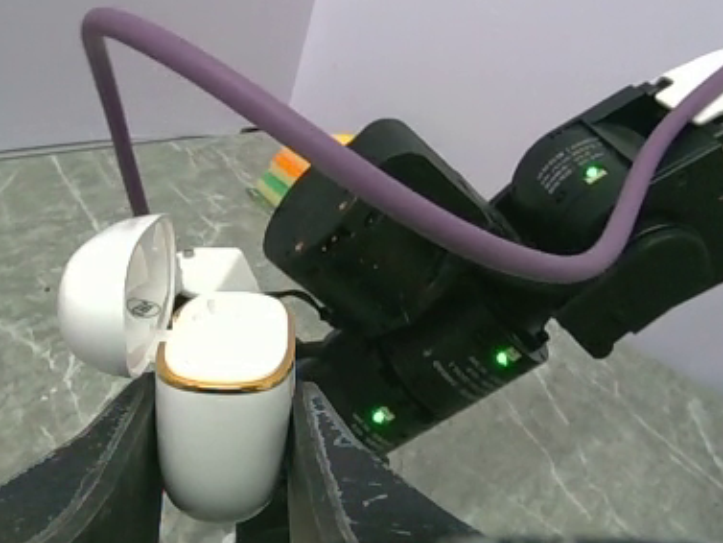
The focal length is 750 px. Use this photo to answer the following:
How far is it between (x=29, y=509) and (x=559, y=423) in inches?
23.05

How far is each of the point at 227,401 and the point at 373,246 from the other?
16.7 centimetres

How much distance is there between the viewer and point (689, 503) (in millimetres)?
579

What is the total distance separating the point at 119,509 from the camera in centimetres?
8.8

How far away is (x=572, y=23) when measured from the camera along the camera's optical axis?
0.80 metres

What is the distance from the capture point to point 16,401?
18.09 inches

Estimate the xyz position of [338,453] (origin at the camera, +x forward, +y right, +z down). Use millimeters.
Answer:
(102, -3, 25)

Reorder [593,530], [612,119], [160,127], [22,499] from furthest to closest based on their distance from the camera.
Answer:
1. [160,127]
2. [593,530]
3. [612,119]
4. [22,499]

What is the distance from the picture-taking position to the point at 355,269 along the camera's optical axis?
275 millimetres

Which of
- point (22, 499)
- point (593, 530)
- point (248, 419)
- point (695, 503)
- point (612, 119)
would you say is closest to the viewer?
point (22, 499)

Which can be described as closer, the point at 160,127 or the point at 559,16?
the point at 559,16

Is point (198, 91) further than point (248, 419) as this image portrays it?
Yes

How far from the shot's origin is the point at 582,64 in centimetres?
79.7

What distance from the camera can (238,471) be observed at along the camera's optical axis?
115 mm

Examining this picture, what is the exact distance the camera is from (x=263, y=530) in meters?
0.38

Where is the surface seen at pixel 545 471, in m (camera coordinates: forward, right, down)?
(0.561, 0.133, 0.146)

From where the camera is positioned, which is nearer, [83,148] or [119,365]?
[119,365]

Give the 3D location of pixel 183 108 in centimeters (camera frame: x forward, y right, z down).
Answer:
(93.6, -22.5, -20.6)

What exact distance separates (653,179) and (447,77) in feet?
2.12

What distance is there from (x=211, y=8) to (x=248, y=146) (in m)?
0.17

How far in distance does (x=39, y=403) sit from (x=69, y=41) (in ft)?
1.53

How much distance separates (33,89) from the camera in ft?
2.53

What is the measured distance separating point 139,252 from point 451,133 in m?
0.81
